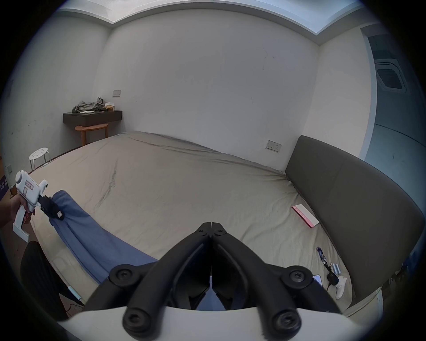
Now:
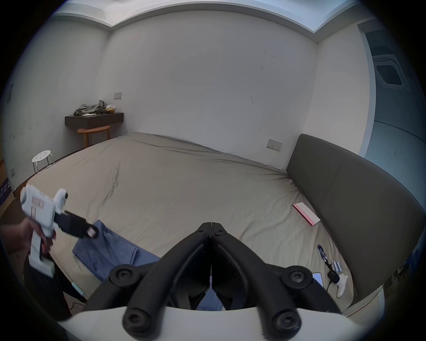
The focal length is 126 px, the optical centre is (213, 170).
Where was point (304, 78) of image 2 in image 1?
[305, 80]
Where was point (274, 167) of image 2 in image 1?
[273, 168]
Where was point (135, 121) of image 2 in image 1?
[134, 120]
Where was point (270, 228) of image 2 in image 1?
[269, 230]
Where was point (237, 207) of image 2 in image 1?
[236, 209]
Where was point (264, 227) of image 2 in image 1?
[264, 229]
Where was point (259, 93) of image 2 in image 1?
[259, 94]
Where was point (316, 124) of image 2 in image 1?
[316, 126]
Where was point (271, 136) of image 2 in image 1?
[270, 137]
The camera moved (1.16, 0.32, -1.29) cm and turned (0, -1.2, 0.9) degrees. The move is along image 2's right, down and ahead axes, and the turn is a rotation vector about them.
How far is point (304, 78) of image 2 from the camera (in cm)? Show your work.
Same point in image 1: (305, 80)
Lens distortion: too large to triangulate
Estimated depth ≈ 92.8 cm
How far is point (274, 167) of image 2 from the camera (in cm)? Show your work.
Same point in image 1: (273, 168)
Lens distortion: too large to triangulate
Estimated depth ≈ 142.0 cm
